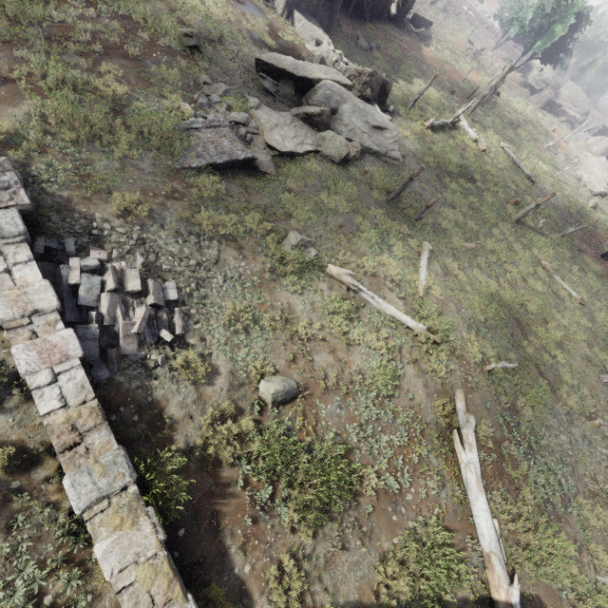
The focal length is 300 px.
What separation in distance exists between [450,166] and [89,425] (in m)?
25.8

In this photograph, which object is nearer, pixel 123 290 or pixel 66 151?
pixel 123 290

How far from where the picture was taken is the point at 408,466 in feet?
27.5

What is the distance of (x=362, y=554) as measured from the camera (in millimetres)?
6902

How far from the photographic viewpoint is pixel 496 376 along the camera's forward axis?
11766mm

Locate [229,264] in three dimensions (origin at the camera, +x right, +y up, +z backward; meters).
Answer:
(-2.35, 1.24, -9.56)

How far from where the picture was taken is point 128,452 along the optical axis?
5801mm

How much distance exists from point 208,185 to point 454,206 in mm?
16461

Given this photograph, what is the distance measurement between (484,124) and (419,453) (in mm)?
37600

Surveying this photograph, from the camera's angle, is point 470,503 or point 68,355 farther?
point 470,503

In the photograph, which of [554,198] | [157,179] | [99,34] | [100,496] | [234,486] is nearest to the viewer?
[100,496]

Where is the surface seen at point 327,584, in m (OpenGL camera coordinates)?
(0.49, -5.89, -6.38)

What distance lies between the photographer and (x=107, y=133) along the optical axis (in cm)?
928

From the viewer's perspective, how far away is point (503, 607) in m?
6.96

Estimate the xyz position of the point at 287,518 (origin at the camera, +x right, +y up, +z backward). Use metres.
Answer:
(-0.36, -4.70, -6.67)

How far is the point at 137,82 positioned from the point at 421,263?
44.0 feet

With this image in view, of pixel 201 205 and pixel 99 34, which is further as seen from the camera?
pixel 99 34

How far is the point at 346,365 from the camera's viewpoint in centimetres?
939

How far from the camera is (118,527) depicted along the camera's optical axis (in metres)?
4.75

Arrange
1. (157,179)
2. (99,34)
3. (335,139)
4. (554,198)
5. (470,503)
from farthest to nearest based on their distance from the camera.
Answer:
(554,198) → (335,139) → (99,34) → (157,179) → (470,503)

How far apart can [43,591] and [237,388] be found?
14.6ft

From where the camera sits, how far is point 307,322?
970cm

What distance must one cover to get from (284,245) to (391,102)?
2191 cm
